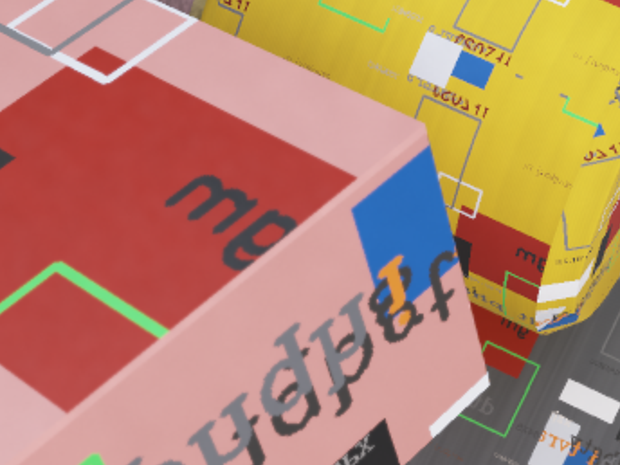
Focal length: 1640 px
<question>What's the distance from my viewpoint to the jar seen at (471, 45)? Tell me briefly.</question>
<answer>The jar seen at (471, 45) sits about 312mm away.</answer>
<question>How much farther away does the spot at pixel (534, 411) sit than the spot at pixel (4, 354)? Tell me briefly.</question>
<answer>The gap is 150mm.</answer>
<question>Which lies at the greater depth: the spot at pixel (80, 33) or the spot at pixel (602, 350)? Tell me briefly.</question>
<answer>The spot at pixel (602, 350), I'd say.</answer>
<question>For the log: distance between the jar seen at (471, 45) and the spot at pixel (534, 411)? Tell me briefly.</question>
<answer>My estimate is 106mm.</answer>
